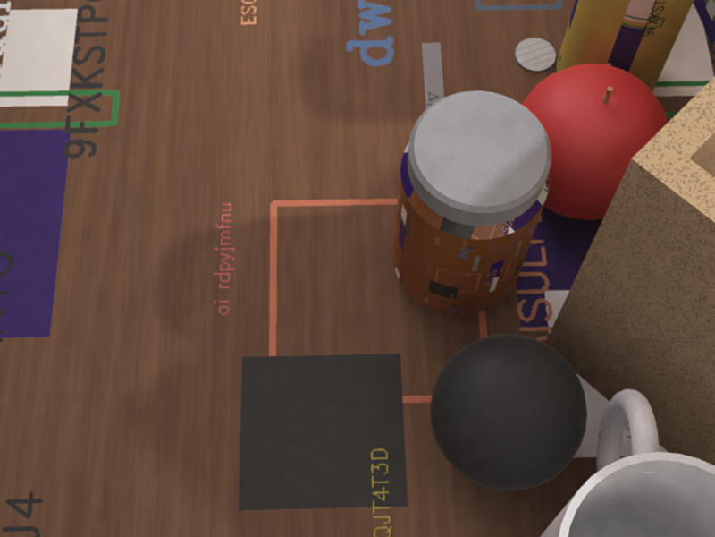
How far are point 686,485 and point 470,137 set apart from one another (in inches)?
6.25

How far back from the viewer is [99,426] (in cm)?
48.7

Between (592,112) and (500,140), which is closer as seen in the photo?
(500,140)

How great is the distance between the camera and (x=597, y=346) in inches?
18.34

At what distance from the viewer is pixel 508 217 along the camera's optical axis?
429mm

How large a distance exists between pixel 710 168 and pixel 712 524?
0.453ft

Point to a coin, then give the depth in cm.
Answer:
(535, 55), 57.7 cm

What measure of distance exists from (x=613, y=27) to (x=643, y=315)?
15.6cm

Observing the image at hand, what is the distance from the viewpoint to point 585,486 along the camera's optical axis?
0.38 m

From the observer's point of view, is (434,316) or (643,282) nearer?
(643,282)

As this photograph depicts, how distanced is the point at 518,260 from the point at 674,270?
4.15 inches

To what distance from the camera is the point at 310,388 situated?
0.50 m

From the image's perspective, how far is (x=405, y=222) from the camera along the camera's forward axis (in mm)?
461

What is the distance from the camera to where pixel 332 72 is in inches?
22.55

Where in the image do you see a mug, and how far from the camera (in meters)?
(639, 483), 0.412 meters

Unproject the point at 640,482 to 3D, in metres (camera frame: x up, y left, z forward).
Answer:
(-0.082, -0.109, 0.410)

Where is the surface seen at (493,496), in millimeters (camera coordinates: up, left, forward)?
(-102, -61, 476)

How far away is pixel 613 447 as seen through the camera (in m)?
0.45

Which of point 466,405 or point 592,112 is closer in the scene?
point 466,405
